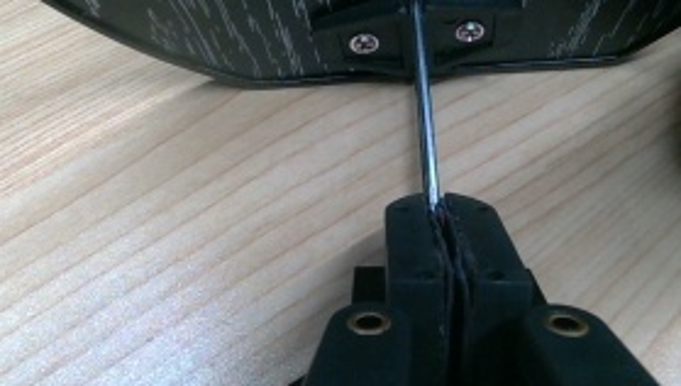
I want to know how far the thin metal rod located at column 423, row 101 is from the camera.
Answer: 10.9 centimetres
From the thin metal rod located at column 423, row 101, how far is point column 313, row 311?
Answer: 4.9 centimetres
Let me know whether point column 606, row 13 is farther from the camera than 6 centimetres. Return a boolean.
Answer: true
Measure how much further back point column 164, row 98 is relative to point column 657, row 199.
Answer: 3.2 centimetres
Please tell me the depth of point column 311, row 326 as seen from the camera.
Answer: 10.8 centimetres
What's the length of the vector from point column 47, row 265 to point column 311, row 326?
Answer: 6.2 centimetres
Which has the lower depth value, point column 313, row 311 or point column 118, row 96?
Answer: point column 313, row 311
